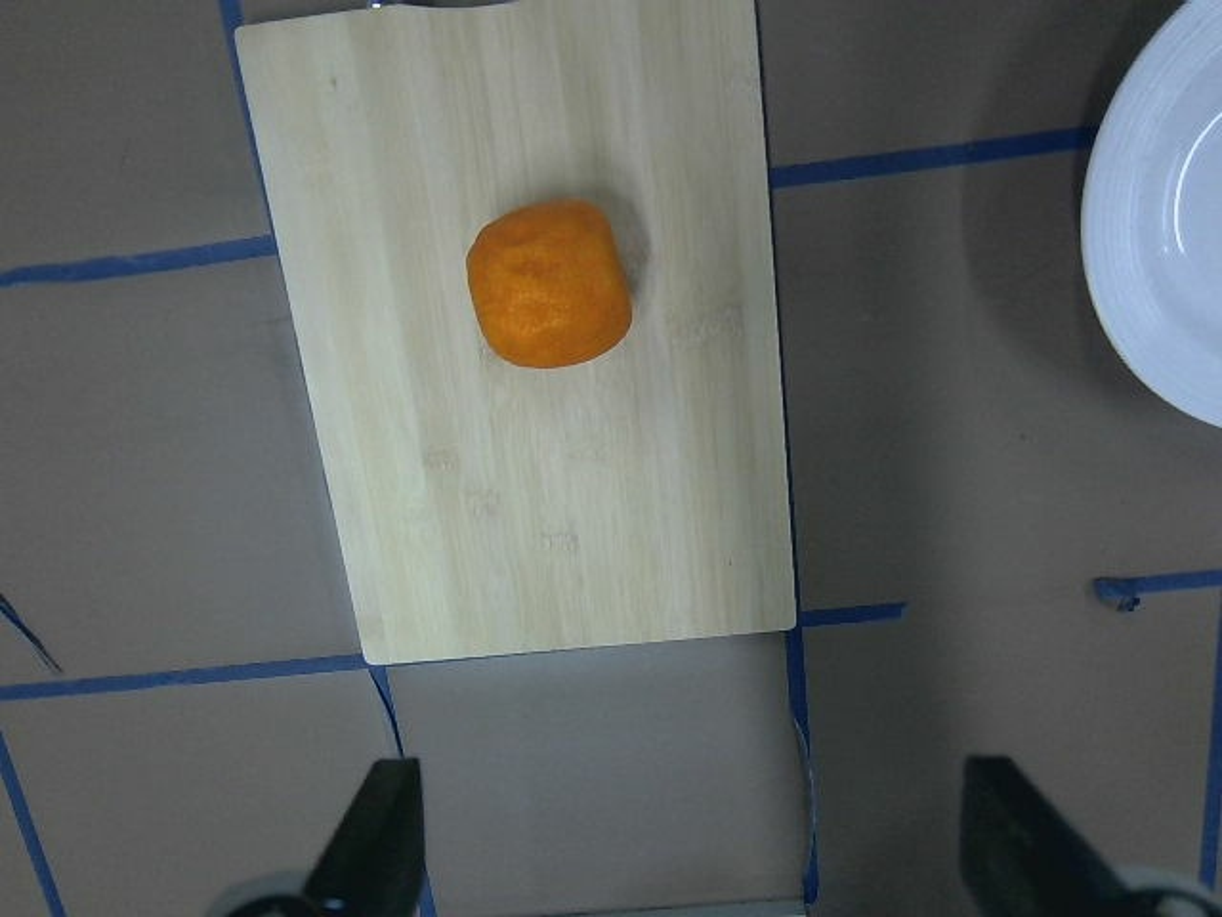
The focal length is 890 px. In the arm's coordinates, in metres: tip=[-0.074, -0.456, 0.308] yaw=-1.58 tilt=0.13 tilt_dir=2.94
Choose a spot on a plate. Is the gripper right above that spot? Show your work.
Plate: pixel (1152, 201)
Spot straight below the gripper: (657, 432)
Offset right in the picture ≈ 0.229 m
Offset up in the picture ≈ 0.109 m
Picture right, in the arm's axes = (cos(yaw), sin(yaw)) = (cos(-1.58), sin(-1.58)) = (-0.009, -1.000)
Picture up, in the arm's axes = (-sin(yaw), cos(yaw)) = (1.000, -0.009)
Move = offset right × picture right + offset up × picture up = 0.229 × (-0.009, -1.000) + 0.109 × (1.000, -0.009) = (0.107, -0.230) m
New position = tip + move = (-0.074, -0.456) + (0.107, -0.230) = (0.033, -0.686) m
Distance to move = √(0.107² + (-0.230)²) = 0.254 m
Lined up (within 0.02 m)? 0.254 ≥ 0.02, so no
